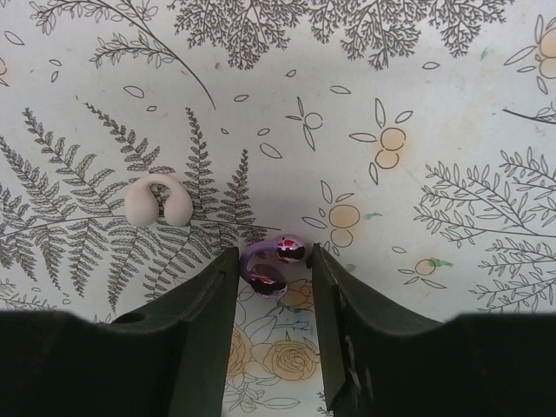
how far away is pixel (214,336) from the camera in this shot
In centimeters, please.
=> 9.1
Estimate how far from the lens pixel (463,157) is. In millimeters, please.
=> 132
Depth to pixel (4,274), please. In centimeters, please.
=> 17.5
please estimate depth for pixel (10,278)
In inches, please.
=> 6.9
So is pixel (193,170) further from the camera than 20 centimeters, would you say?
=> No
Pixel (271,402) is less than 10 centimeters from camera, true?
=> No
